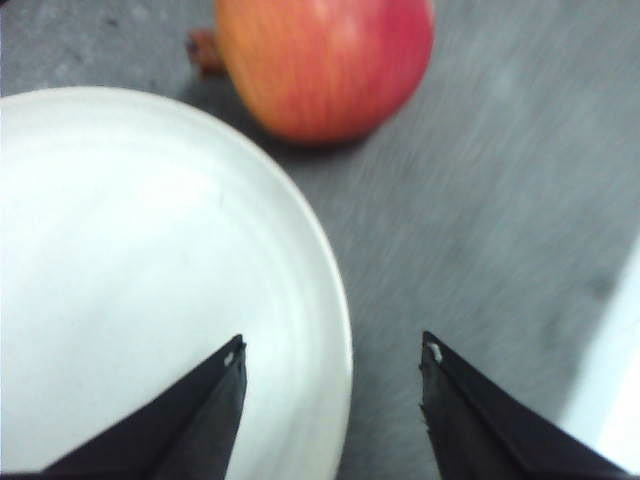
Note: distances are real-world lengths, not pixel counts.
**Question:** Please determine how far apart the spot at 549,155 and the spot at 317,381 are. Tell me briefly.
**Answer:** They're about 5.6 inches apart.

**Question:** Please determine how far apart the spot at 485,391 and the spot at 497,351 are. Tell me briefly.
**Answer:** They're about 3.6 inches apart.

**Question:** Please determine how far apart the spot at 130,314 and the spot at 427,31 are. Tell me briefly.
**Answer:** They're about 6.0 inches apart.

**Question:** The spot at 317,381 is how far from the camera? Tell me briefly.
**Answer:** The camera is 6.5 inches from the spot at 317,381.

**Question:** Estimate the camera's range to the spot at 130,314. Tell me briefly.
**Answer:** Roughly 6.9 inches.

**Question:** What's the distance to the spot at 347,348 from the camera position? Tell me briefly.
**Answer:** It's 6.4 inches away.

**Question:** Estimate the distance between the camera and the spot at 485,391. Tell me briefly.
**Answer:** The depth is 3.7 inches.

